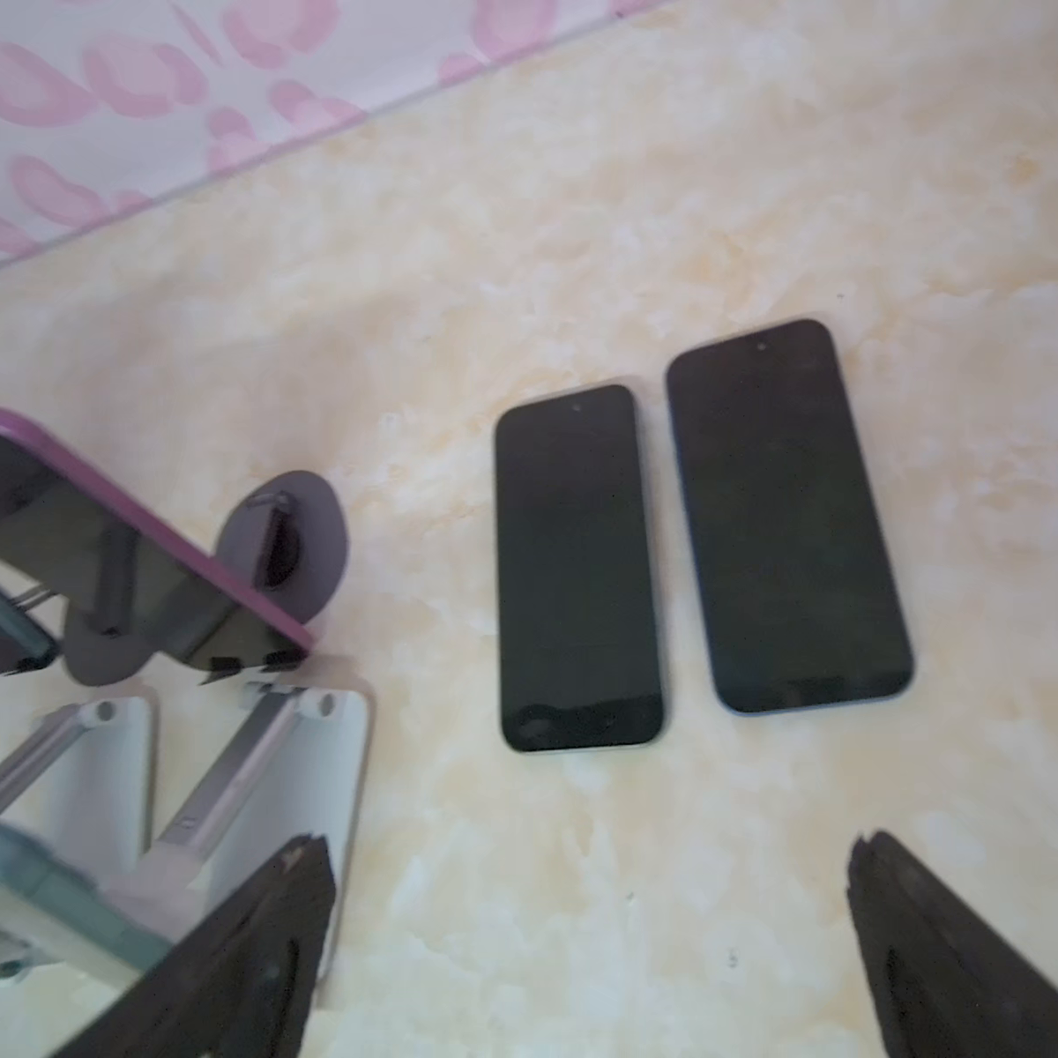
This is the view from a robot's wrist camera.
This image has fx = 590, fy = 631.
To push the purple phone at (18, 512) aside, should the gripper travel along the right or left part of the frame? Left.
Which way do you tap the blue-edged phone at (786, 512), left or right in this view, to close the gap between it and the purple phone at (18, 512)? Left.
